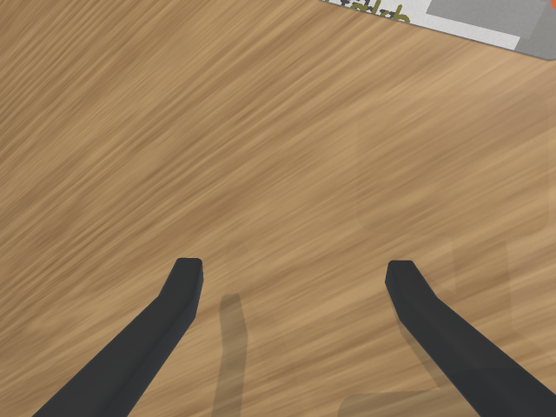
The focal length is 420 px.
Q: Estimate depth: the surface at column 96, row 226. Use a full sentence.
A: The camera sees the surface at column 96, row 226 at a depth of 20.5 centimeters.
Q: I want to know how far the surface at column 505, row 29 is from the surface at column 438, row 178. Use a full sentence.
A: The direct distance between the surface at column 505, row 29 and the surface at column 438, row 178 works out to 4.9 centimeters.
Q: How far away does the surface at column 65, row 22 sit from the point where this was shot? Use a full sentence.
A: The surface at column 65, row 22 has a depth from the camera of 21.9 centimeters.
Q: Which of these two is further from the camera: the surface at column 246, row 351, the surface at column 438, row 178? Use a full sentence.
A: Seen from the camera, of the surface at column 246, row 351 and the surface at column 438, row 178 the further one is the surface at column 246, row 351.
